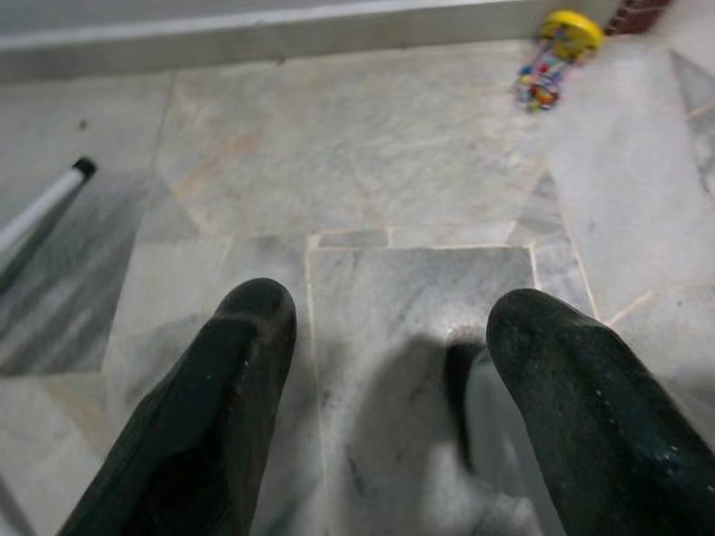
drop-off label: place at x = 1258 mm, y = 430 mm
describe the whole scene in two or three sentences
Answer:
The camera looks down at a floor of irregular grey and beige stone pieces, with two dark gripper fingers reaching in from the bottom. A white rod with a black tip is at the left edge, and a yellow rounded item with a colourful cluster attached is near the top right. A pale raised edge runs along the top, and a whitish object is partly hidden by the right finger.
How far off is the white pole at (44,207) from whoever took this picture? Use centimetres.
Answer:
Roughly 67.9 centimetres from the viewpoint.
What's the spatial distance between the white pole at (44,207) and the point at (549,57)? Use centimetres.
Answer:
The distance is about 79.7 centimetres.
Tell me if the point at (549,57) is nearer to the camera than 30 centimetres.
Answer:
no
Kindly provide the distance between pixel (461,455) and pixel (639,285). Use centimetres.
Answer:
It comes to 34.2 centimetres.
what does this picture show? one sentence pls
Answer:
Two dark gripper fingers over a grey stone-tiled floor, with a white stick-like object on the left and a yellow item with multicoloured bits near the top right.
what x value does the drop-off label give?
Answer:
1258 mm
